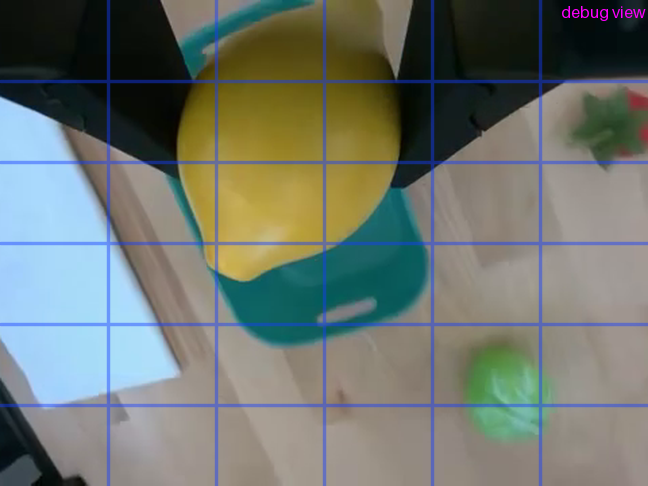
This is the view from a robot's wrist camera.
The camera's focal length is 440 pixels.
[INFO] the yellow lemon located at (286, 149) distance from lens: 6.4 centimeters
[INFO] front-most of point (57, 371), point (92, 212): point (92, 212)
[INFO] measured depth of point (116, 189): 28.0 centimeters
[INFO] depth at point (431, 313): 27.1 centimeters
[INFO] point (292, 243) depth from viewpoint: 7.1 centimeters
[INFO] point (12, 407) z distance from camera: 35.0 centimeters
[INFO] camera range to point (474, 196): 24.6 centimeters
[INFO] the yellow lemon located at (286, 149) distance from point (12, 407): 40.2 centimeters
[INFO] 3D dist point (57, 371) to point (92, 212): 13.0 centimeters
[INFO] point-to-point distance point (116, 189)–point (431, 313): 21.4 centimeters
